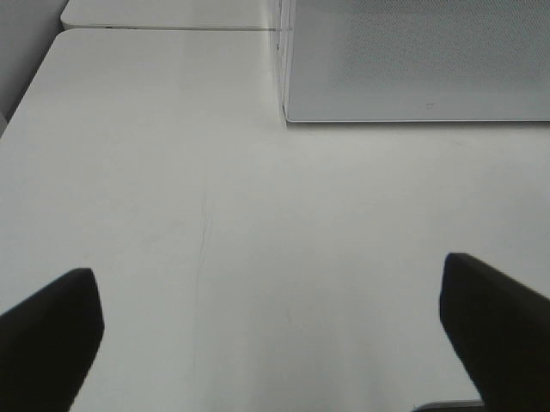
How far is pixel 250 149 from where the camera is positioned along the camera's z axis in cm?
50.7

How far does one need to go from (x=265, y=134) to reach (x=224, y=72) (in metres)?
0.14

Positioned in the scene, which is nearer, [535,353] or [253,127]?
[535,353]

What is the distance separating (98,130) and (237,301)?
290 mm

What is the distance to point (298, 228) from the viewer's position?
43.3 centimetres

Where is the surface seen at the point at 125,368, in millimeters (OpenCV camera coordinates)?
(-117, 144, 339)

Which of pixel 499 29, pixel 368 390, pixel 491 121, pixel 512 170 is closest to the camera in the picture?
pixel 368 390

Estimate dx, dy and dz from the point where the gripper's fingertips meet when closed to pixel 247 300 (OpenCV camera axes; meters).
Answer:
(-0.023, 0.070, 0.259)

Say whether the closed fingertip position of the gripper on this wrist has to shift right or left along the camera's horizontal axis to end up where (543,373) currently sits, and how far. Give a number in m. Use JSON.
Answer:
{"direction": "right", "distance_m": 0.051}

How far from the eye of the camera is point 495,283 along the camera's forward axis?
9.9cm

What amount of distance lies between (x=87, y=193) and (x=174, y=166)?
9.5 centimetres

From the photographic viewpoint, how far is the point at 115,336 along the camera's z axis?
356 mm

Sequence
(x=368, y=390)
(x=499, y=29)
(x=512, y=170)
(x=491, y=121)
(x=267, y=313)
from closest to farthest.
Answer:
(x=368, y=390), (x=267, y=313), (x=499, y=29), (x=512, y=170), (x=491, y=121)

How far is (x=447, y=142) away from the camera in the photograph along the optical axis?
20.49 inches

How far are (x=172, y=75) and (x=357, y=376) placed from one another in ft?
1.49

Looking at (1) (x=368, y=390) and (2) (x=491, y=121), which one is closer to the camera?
(1) (x=368, y=390)

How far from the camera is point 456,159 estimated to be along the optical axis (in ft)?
1.65

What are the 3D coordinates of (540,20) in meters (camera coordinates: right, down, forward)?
(0.272, -0.170, 0.435)

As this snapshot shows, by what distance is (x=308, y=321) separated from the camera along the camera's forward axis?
0.37 meters

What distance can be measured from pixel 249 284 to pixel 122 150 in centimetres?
23.2

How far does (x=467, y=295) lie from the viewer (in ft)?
0.35

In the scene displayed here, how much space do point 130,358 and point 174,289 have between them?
0.07 metres

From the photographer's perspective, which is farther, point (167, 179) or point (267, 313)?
point (167, 179)

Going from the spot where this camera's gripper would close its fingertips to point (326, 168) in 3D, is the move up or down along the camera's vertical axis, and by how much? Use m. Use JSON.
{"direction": "up", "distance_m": 0.053}

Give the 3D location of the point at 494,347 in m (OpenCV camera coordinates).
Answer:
(0.050, 0.037, 0.098)

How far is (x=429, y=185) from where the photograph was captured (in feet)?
1.56

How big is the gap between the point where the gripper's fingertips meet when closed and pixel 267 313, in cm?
26.4
